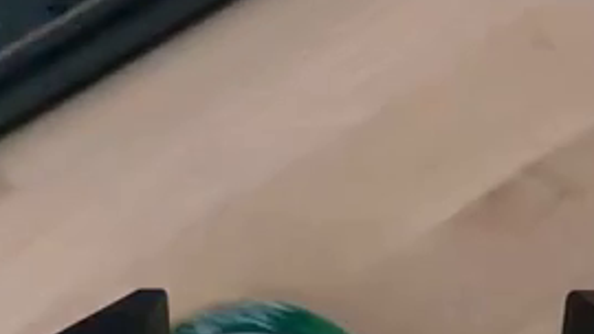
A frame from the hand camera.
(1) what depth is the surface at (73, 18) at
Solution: Around 0.266 m.
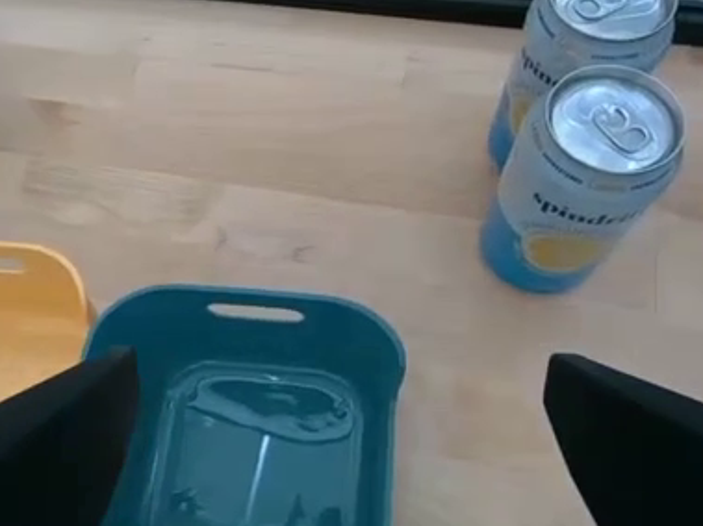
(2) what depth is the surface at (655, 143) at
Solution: Around 0.259 m.
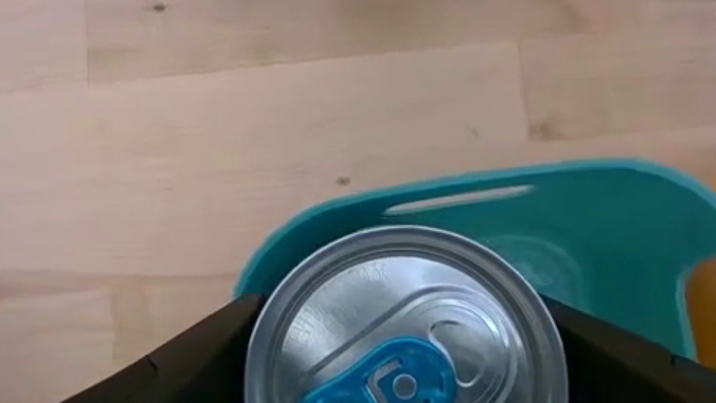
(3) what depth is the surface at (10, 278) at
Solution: Around 0.226 m.
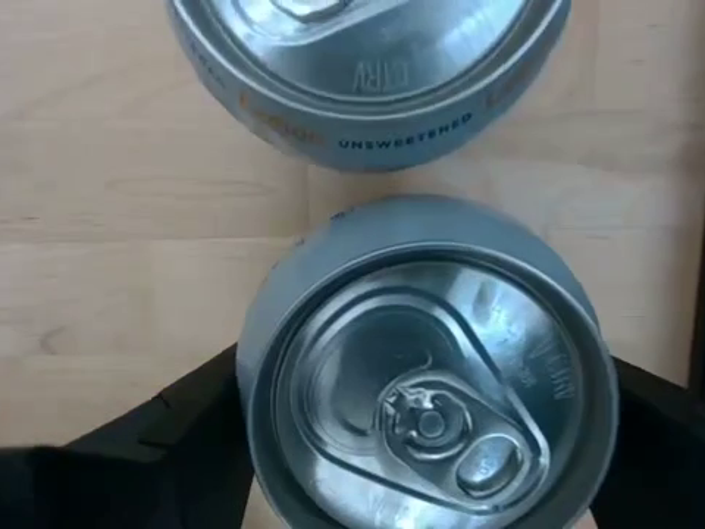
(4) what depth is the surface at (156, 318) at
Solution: Around 0.190 m.
